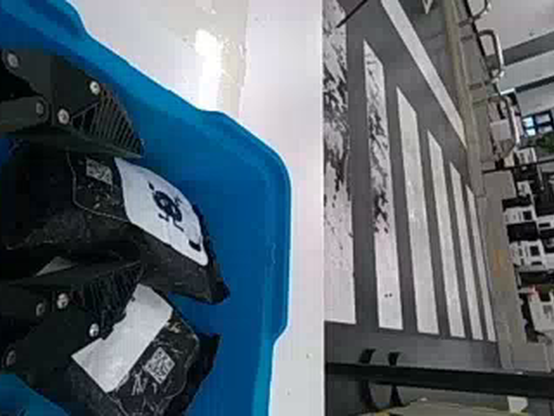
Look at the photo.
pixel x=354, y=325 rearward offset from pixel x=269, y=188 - 181.6cm
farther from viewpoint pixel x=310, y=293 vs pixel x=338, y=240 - pixel x=338, y=240
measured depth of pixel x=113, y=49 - 26.1cm
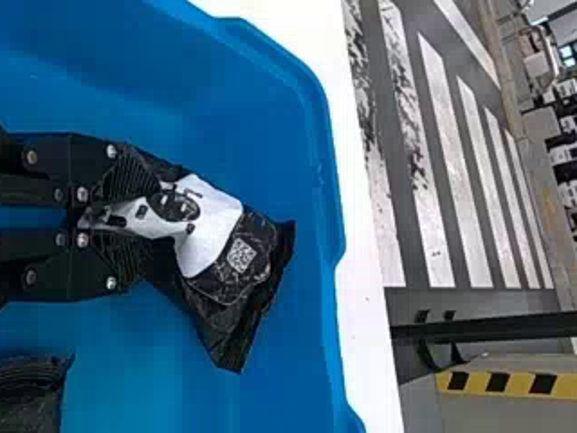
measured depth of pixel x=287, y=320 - 22.1cm
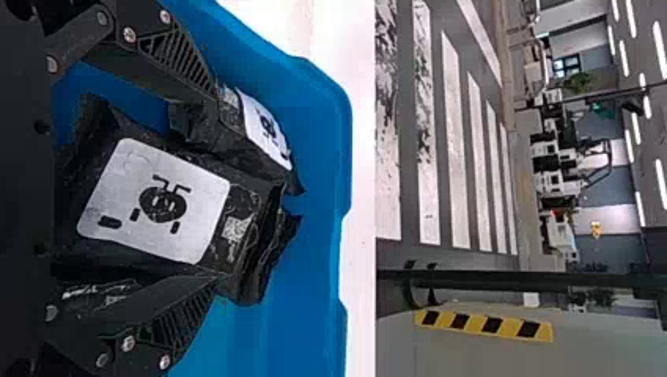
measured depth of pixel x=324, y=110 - 31.2cm
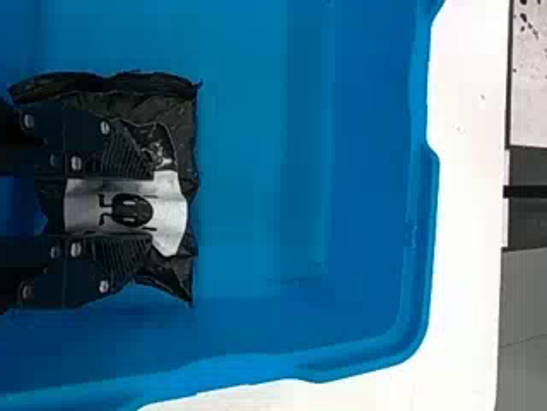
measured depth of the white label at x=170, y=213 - 18.2cm
